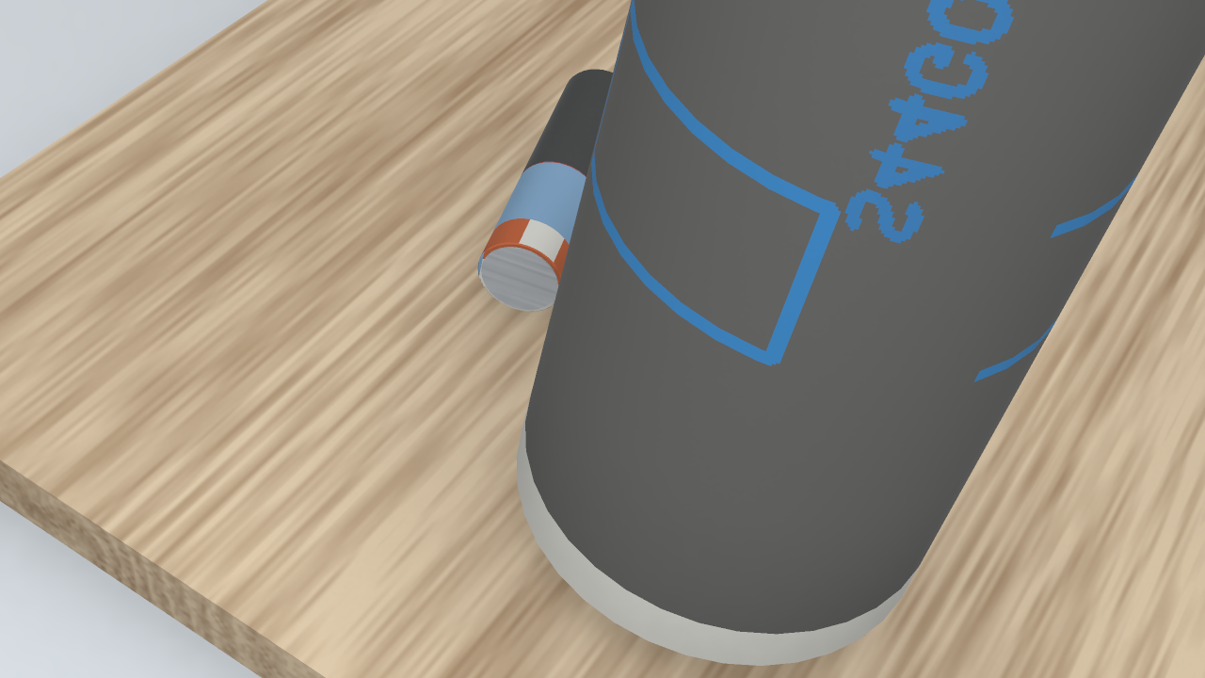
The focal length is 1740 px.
How far apart, point to point, are the battery @ column 546, row 201 and the spot at pixel column 273, row 81, in cm?
6 cm
does the camera sit more than 40 cm from the battery @ column 546, row 201
Nope
Find the depth of the spot at pixel column 967, row 343. (Unit: cm)
19 cm
Depth-wise, the spot at pixel column 862, row 586 or the spot at pixel column 1068, row 503: which comes first?
The spot at pixel column 862, row 586
